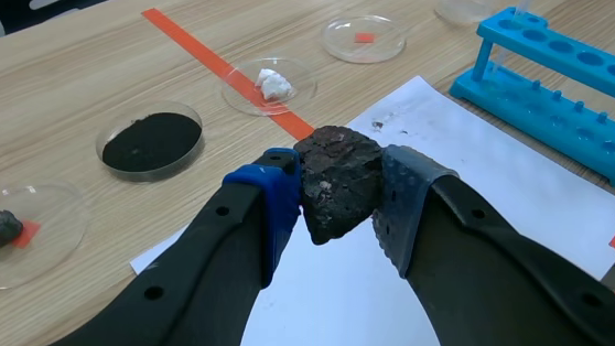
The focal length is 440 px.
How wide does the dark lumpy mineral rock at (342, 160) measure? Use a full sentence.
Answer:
From the image, the width of the dark lumpy mineral rock at (342, 160) is estimated at 0.025 m.
